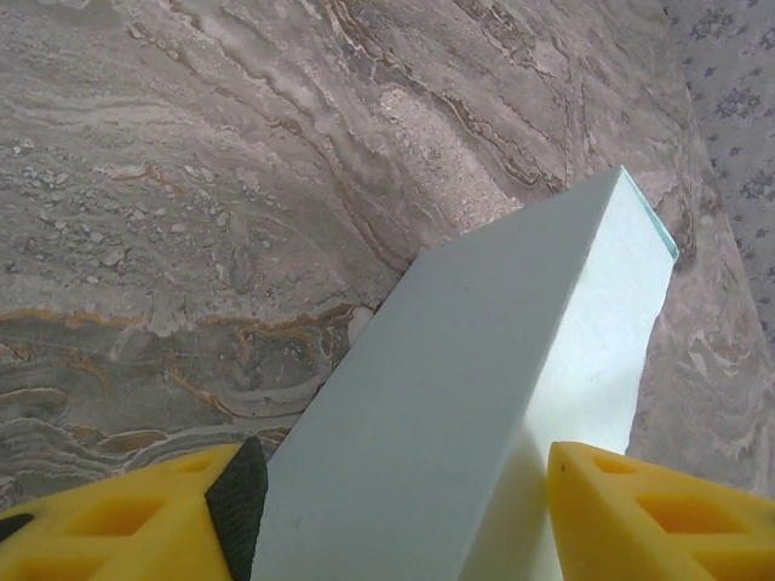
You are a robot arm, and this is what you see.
Left or right: where is the box near (484, 387) relative to the jaws? Tell me briefly.
Answer:
That's right.
How far away along the pointing direction is the box near (484, 387) from the gripper fingertips? (Unit: mm) Tell me briefly.
Answer:
About 21 mm, forward only.
